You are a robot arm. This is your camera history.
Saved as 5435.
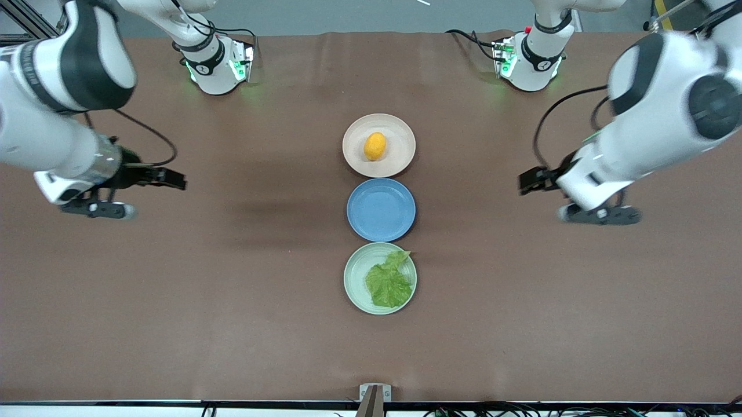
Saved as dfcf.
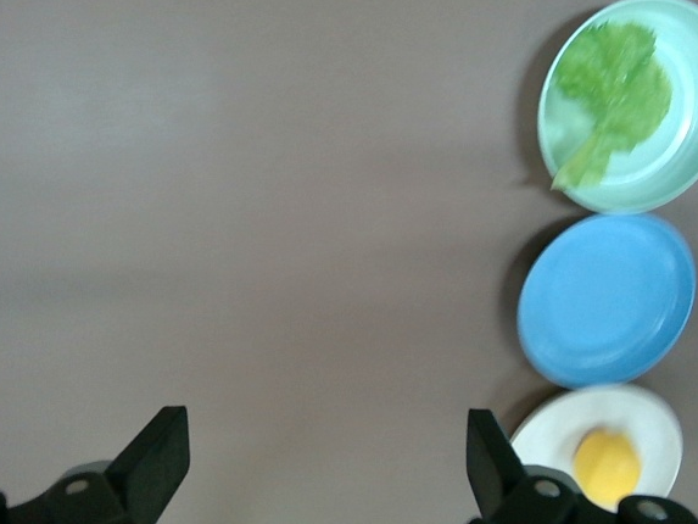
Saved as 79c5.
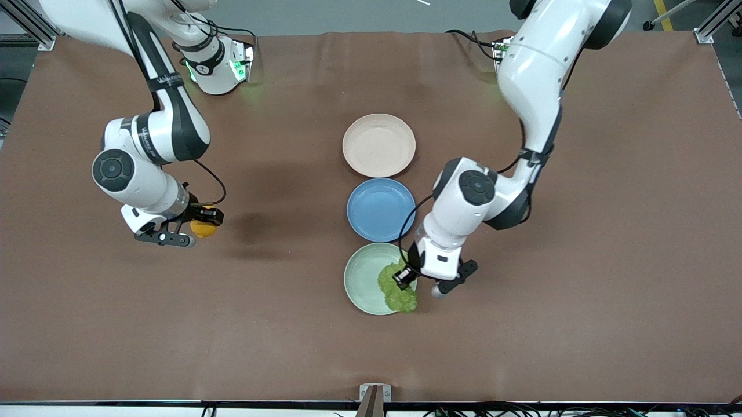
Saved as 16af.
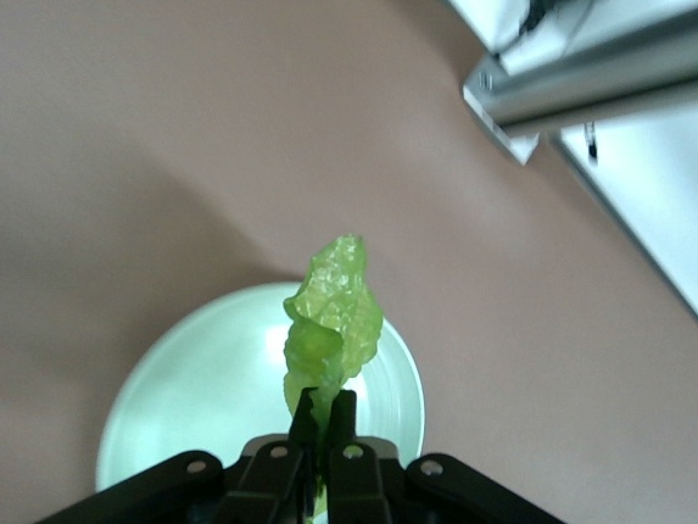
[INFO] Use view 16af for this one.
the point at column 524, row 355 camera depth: 39.5 centimeters
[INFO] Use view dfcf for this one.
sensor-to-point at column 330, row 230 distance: 47.4 centimeters
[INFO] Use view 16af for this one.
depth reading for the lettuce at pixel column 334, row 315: 15.1 centimeters
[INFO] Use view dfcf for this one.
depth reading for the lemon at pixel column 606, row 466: 52.8 centimeters
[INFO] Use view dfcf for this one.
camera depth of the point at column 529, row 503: 9.9 centimeters
